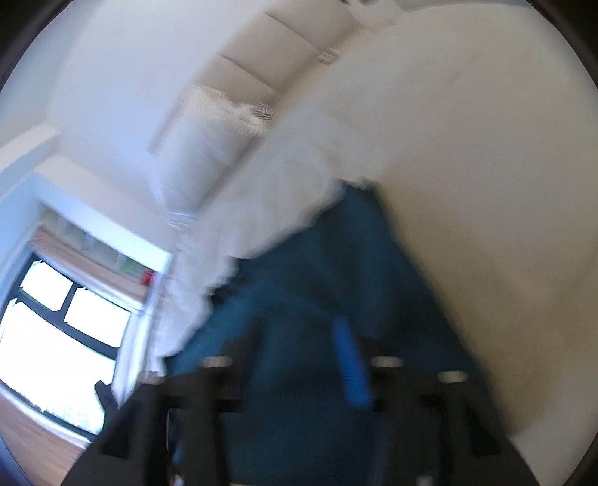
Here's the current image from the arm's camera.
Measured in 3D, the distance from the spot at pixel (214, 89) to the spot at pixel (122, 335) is 2400 mm.
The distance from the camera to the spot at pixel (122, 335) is 1772 mm.
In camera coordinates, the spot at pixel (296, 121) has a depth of 556 mm.
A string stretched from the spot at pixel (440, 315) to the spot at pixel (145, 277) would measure 2596 mm.
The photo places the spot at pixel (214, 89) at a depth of 1152 mm.
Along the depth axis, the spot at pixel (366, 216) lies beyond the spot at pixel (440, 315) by 79 mm.
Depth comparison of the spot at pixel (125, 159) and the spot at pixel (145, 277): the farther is the spot at pixel (145, 277).
